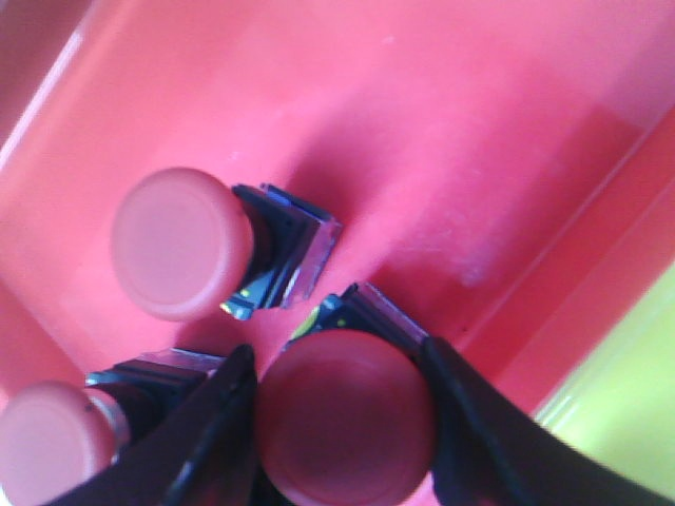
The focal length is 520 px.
Which of the two, point (373, 259) or point (636, 228), is further from the camera?
[A] point (373, 259)
[B] point (636, 228)

[A]

Say which is nearer to the lens: point (320, 142) or point (89, 39).
[A] point (320, 142)
[B] point (89, 39)

[A]

Can you tell how far point (422, 99) is from the camera?
[A] 40.3 centimeters
[B] 4.0 centimeters
[C] 18.6 centimeters
[D] 8.6 centimeters

[C]

What is the distance between the camera and point (330, 290)?
[A] 36.7 centimeters
[B] 10.4 centimeters
[C] 19.5 centimeters

[C]

Camera distance of point (328, 90)?
[A] 58.0 centimeters
[B] 33.8 centimeters
[C] 19.7 centimeters

[C]

Please estimate how far point (373, 259) lies from point (89, 39).
[A] 16.2 centimeters
[B] 26.2 centimeters

[A]

Compute the norm of the vector from point (636, 228) to point (320, 142).
[A] 22.4 centimeters
[B] 45.9 centimeters
[C] 5.3 centimeters
[D] 10.9 centimeters

[D]

